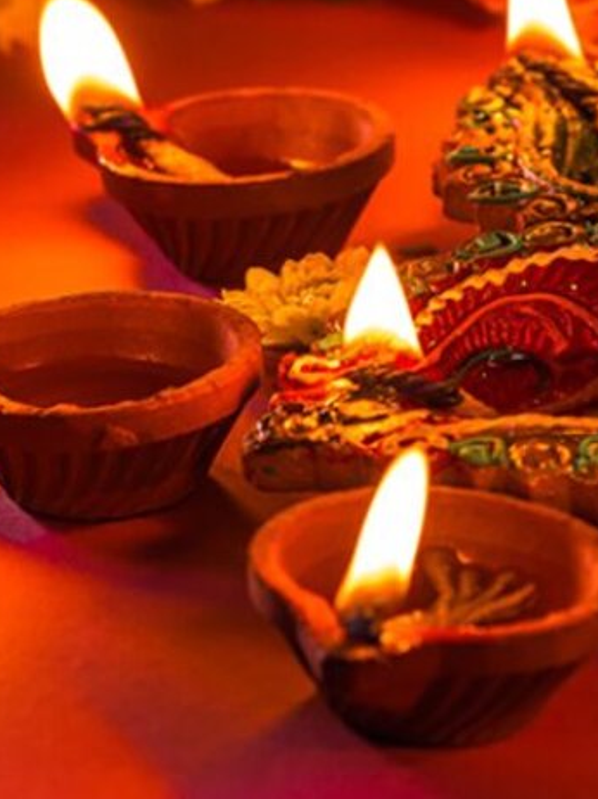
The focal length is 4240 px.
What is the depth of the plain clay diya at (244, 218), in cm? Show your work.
Edge pixels: (127, 215), (393, 130)
Actual size: about 5.6 cm
Apparent size = sqrt((393 - 127)^2 + (215 - 130)^2) = 279 px
Depth = focal length * actual size / apparent size = 4240 * 5.6 / 279 = 85.1 cm
